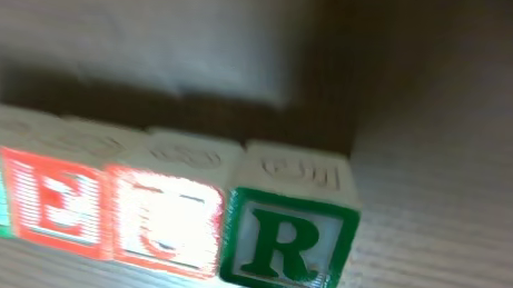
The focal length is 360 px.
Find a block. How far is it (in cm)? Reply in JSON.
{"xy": [293, 214], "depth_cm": 8.2}
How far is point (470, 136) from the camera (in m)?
0.10
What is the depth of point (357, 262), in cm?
12.0
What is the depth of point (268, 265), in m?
0.09
